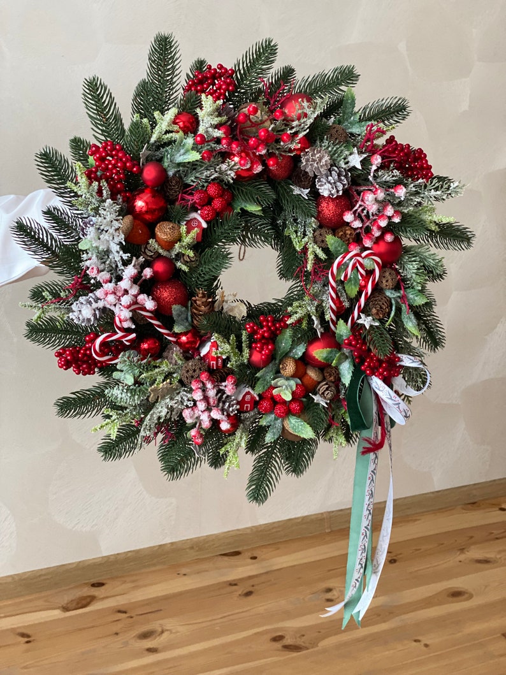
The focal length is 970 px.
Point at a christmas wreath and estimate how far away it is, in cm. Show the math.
Location: (183, 252)
Endpoints: (159, 37), (357, 613)
Span in pixels = √((357 - 159)² + (613 - 37)²) = 609 px
Actual span ≈ 70.0 cm
Distance = focal length × actual span / span in pixels = 970 × 70.0 / 609 = 111.5 cm
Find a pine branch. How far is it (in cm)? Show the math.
Location: (163, 71)
Endpoints: (162, 112), (164, 34)
Span in pixels = √((164 - 162)² + (112 - 34)²) = 78 px
Actual span ≈ 9.0 cm
Distance = focal length × actual span / span in pixels = 970 × 9.0 / 78 = 111.9 cm
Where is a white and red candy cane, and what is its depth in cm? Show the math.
Location: (127, 335)
Endpoints: (91, 352), (158, 320)
Span in pixels = √((158 - 91)² + (352 - 320)²) = 74 px
Actual span ≈ 8.4 cm
Distance = focal length × actual span / span in pixels = 970 × 8.4 / 74 = 110.1 cm
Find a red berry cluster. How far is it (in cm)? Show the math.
Location: (372, 359)
Endpoints: (343, 340), (398, 375)
Span in pixels = √((398 - 343)² + (375 - 340)²) = 65 px
Actual span ≈ 7.4 cm
Distance = focal length × actual span / span in pixels = 970 × 7.4 / 65 = 110.4 cm
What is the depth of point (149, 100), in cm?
112.4
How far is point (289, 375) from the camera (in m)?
1.125
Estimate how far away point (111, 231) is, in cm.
106.8
